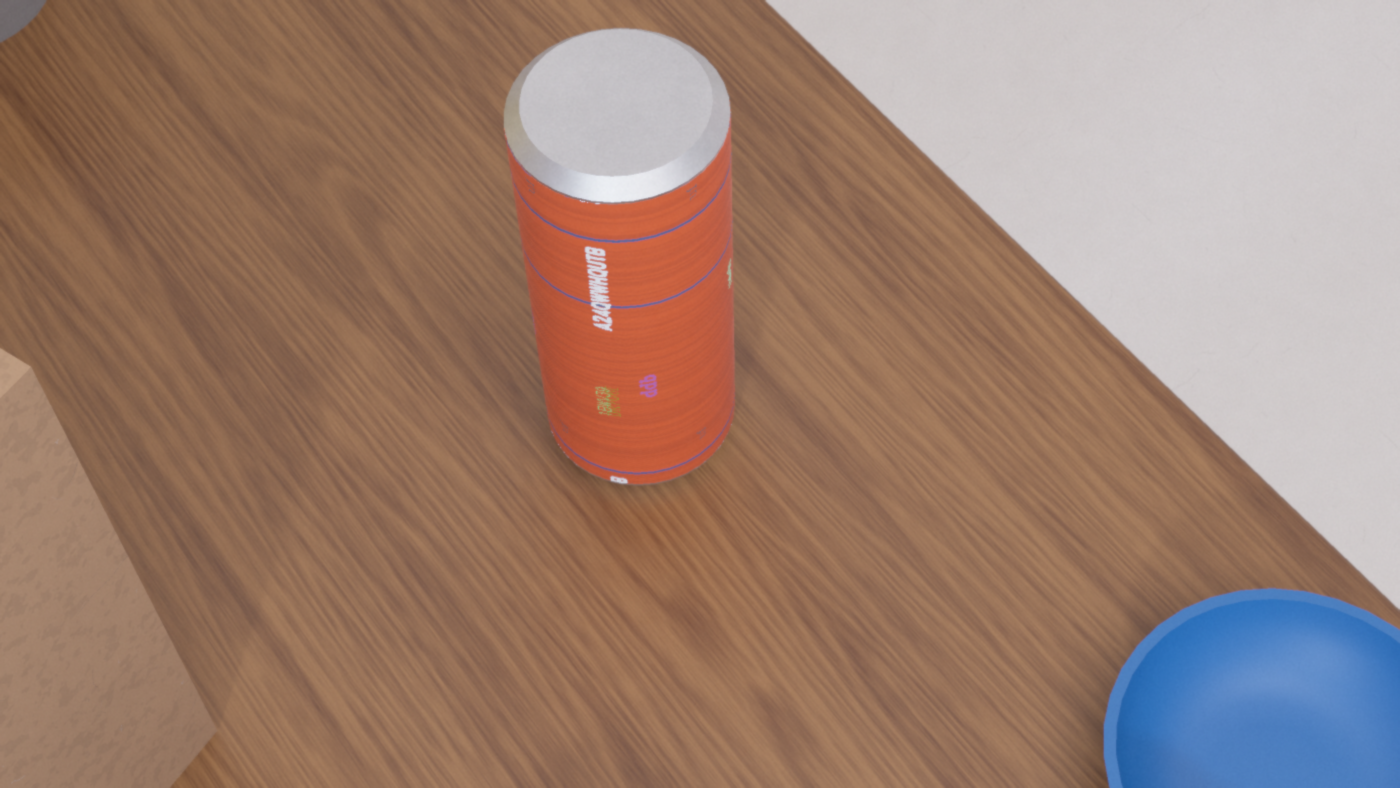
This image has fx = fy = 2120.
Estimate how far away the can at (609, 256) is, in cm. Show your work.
Physical size ≈ 5.2 cm
Edges: (524, 259), (732, 254)
Size in pixels = sqrt((732 - 524)^2 + (259 - 254)^2) = 208 px
Distance = focal length * physical size / size in pixels = 2120 * 5.2 / 208 = 53.0 cm
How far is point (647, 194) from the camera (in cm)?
48.2
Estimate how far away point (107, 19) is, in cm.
69.3
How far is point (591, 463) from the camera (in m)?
0.58
